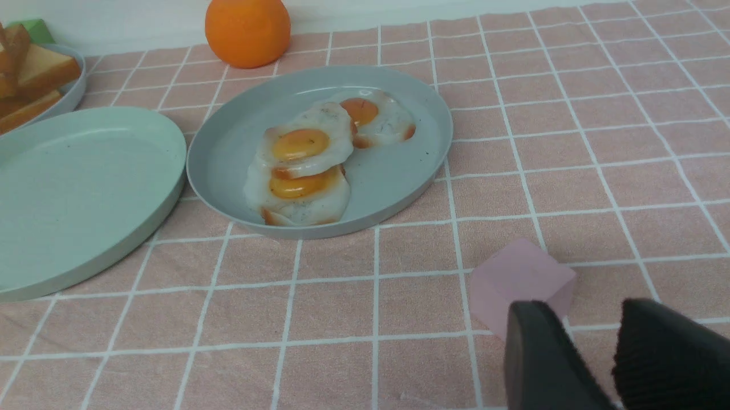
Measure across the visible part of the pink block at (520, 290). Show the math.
Actual size: about 4.6 cm
Opposite edges: (491, 331), (548, 254)
Size in the image = sqrt((548 - 491)^2 + (331 - 254)^2) = 96 px
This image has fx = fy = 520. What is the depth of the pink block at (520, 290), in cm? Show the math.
Distance from the camera = focal length * actual size / size in the image = 520 * 4.6 / 96 = 24.9 cm
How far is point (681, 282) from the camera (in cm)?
26.8
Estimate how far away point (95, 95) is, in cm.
47.9
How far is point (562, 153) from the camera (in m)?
0.349
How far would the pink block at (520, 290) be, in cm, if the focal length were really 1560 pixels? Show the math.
Distance from the camera = focal length * actual size / size in the image = 1560 * 4.6 / 96 = 74.7 cm
